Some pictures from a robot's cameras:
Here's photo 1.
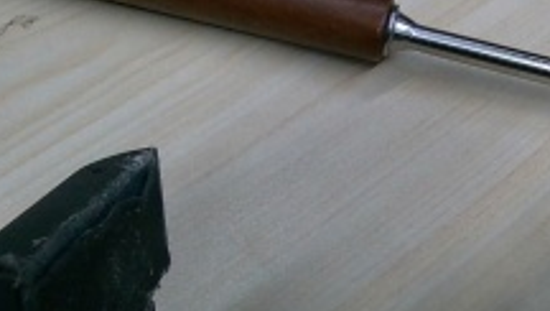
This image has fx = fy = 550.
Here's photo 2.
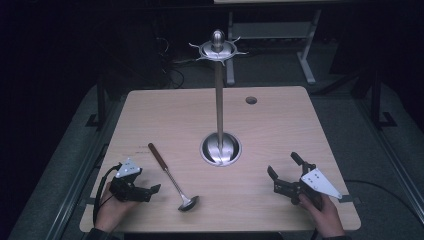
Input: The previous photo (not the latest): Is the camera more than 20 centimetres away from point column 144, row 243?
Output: No.
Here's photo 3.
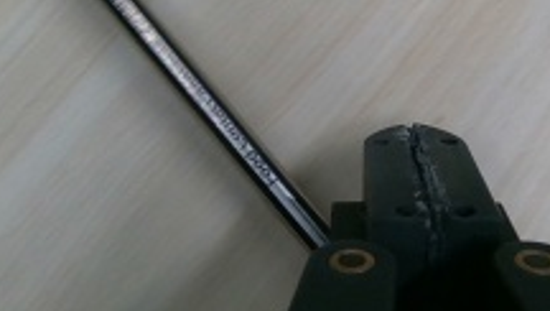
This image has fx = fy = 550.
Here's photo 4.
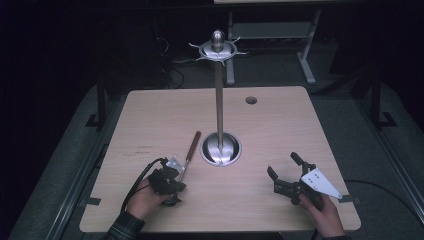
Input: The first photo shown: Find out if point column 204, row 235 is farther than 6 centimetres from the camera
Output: Yes.
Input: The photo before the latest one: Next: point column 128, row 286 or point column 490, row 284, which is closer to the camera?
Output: Point column 490, row 284.
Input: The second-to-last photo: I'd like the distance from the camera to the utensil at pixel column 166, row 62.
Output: 11.6 centimetres.
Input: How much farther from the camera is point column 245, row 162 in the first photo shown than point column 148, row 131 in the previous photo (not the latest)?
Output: 2.5 centimetres.
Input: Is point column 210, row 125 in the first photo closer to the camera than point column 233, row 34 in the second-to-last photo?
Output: No.
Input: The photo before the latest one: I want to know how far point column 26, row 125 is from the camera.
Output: 12.2 centimetres.
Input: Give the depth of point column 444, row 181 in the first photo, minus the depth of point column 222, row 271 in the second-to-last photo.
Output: 2.0 centimetres.
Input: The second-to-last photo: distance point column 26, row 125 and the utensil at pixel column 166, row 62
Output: 3.2 centimetres.
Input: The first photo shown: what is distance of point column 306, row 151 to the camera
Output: 14.5 centimetres.
